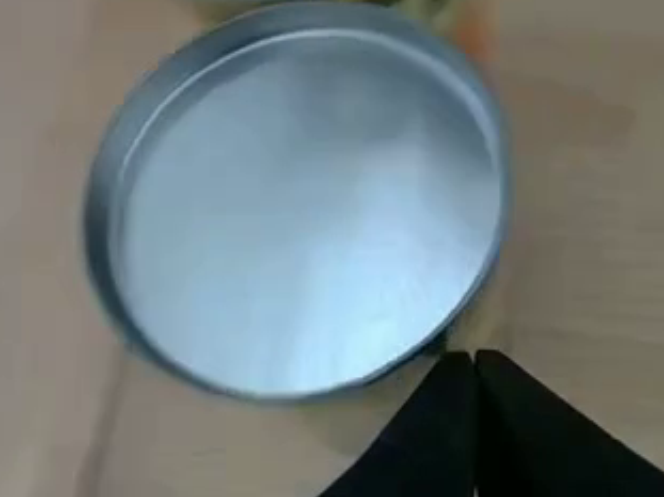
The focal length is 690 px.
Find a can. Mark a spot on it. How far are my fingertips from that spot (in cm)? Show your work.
Where the fingertips would meet: pixel (467, 377), depth ≈ 11.0 cm
Can: pixel (299, 199), depth ≈ 12.1 cm
Forward = object depth − fingertip depth = 12.1 − 11.0 = 1.1 cm
Right of the fingertips ≈ -2.8 cm
Down from the fingertips ≈ -2.9 cm
Total distance = √(forward² + right² + down²) = √(1.1² + (-2.8)² + (-2.9)²) = 4.2 cm
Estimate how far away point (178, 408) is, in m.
0.196
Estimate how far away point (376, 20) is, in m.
0.122
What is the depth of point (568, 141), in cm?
21.0
